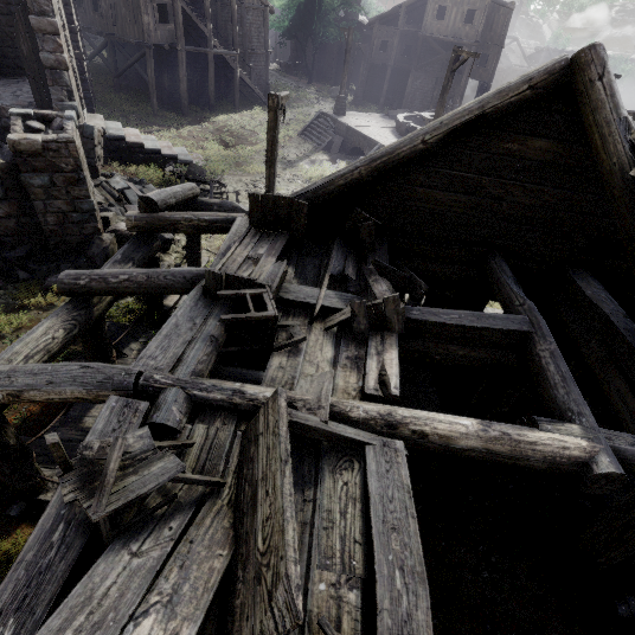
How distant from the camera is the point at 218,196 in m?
16.9

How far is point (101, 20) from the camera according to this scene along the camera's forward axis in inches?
1053

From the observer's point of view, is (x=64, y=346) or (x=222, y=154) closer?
(x=64, y=346)

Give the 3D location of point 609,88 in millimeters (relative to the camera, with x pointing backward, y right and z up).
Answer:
(-5230, 3921, 3066)

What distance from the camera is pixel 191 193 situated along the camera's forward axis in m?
9.13

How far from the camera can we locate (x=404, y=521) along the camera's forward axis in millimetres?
3009

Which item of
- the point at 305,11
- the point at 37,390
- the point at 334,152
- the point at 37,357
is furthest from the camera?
the point at 305,11

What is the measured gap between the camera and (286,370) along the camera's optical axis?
445 centimetres

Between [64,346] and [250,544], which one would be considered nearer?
[250,544]

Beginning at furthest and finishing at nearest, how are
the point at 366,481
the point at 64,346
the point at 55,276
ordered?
the point at 55,276 > the point at 64,346 > the point at 366,481

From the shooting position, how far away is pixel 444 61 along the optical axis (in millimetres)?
35864

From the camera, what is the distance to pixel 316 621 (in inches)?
98.8

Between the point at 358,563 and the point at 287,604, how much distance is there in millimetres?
1049

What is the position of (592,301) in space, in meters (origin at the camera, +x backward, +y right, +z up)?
(-6.39, 4.63, 0.26)

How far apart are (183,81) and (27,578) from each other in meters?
31.3

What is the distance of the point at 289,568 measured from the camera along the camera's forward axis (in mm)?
2063

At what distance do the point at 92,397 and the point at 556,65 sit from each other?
24.3 feet

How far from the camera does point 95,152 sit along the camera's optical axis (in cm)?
1366

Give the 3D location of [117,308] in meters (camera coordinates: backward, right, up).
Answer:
(-9.94, -5.22, 0.21)

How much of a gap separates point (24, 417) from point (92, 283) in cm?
313

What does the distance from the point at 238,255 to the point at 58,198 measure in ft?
22.3

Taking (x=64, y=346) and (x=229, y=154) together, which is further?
(x=229, y=154)

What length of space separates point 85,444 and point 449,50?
43.3 meters
